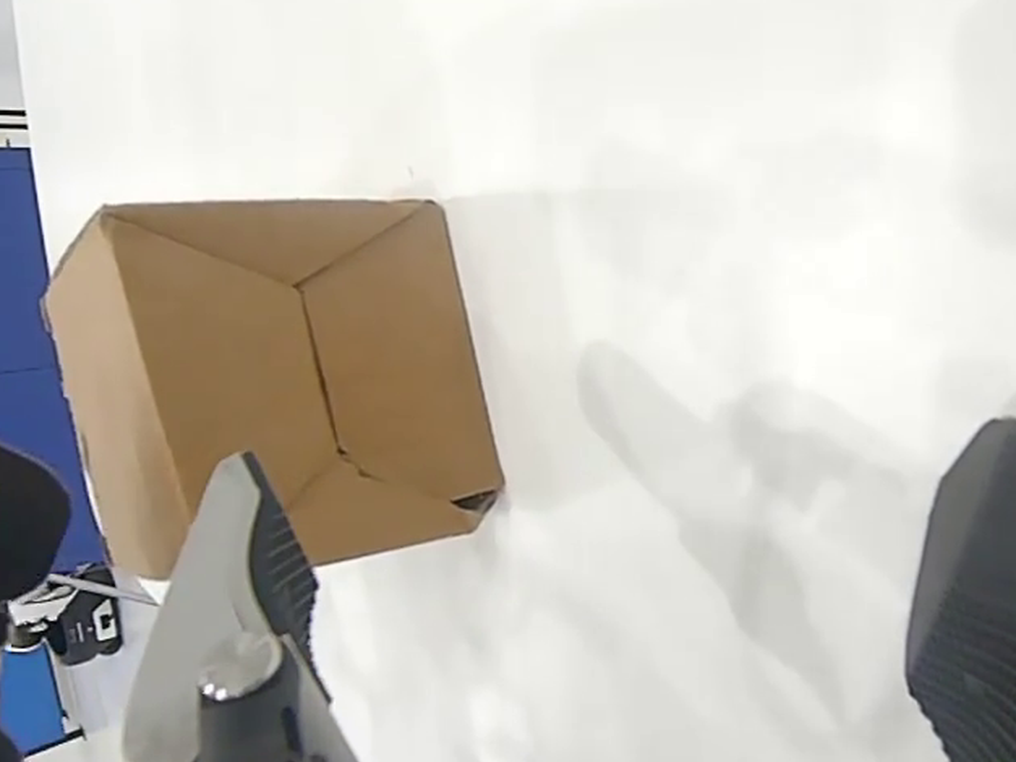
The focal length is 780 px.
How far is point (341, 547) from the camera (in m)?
0.17
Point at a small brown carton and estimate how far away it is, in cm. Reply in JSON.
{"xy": [286, 372], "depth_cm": 16.8}
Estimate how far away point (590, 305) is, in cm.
17.6
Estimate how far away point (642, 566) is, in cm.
17.9
